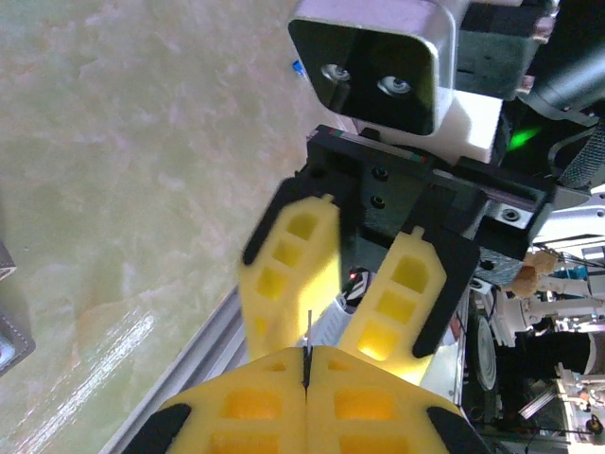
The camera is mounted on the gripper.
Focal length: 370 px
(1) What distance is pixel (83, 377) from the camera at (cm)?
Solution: That's 23.0 cm.
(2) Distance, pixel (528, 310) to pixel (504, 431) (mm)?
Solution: About 2293 mm, straight-line.
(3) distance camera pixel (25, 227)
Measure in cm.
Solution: I'd say 22.2 cm.
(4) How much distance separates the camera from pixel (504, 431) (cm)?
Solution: Roughly 287.8 cm.
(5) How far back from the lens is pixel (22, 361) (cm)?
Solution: About 20.7 cm from the camera.
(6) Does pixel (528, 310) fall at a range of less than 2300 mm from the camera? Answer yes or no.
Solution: yes
